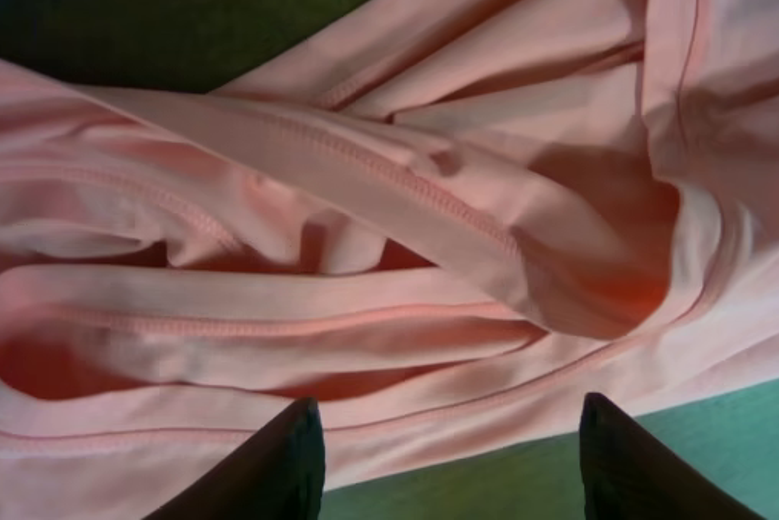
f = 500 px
1. wrist view, how much up or down to line the jaws with the pink cloth at column 571, row 184?
11 mm up
2. How far must I push the gripper forward so the fingertips line up with the pink cloth at column 571, row 184?
approx. 105 mm
3. Relative to my fingertips, how far to the side is the pink cloth at column 571, row 184?
43 mm right
